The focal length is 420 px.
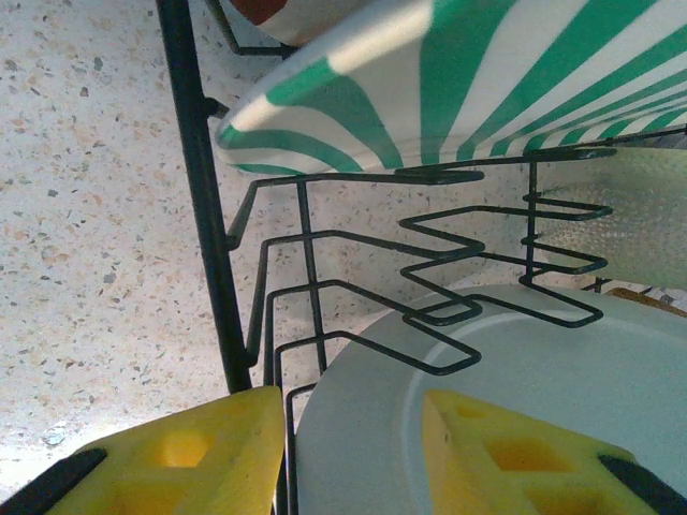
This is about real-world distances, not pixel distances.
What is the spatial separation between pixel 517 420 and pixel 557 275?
0.272 m

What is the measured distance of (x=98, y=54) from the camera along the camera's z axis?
156mm

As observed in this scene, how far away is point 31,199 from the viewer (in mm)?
155

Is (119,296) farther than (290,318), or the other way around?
(290,318)

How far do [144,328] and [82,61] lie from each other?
0.359ft

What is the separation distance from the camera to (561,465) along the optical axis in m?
0.061

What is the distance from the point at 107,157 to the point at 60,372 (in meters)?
0.091

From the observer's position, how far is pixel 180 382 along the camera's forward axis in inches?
7.75

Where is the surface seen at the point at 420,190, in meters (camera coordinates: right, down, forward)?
(0.044, -0.038, 0.239)

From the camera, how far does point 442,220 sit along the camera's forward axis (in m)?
0.253

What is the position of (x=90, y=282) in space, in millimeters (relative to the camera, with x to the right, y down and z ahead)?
(-104, 11, 170)

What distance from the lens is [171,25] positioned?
0.067 metres

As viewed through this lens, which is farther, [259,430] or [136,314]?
[136,314]

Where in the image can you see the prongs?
(472, 252)

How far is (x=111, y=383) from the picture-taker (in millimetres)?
182

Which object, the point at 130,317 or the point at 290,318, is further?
the point at 290,318

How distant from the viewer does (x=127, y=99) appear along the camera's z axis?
16.3 centimetres

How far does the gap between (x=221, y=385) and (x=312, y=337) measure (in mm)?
52
